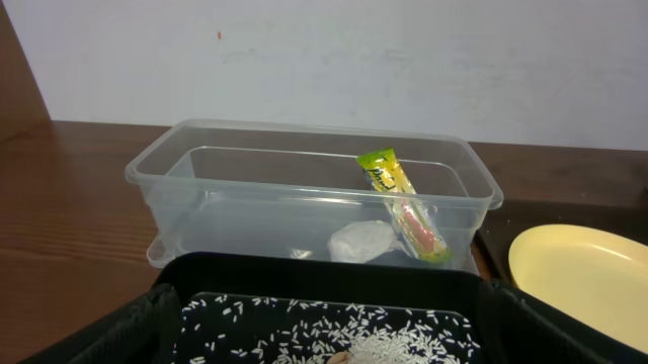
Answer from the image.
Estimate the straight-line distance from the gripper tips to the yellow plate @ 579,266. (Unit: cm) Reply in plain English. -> The Euclidean distance from the gripper fingertips to the yellow plate @ 579,266 is 35.6 centimetres.
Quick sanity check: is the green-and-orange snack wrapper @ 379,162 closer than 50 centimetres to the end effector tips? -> yes
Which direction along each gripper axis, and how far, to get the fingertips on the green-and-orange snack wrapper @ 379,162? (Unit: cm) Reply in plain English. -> Measured from the fingertips in the gripper's frame, the green-and-orange snack wrapper @ 379,162 lies 5.5 centimetres right, 5.9 centimetres down and 24.6 centimetres forward.
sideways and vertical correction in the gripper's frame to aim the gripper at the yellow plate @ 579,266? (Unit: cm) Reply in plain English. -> In gripper coordinates, pointing the fingers straight at the yellow plate @ 579,266 calls for a shift of 25.9 centimetres right and 15.1 centimetres down.
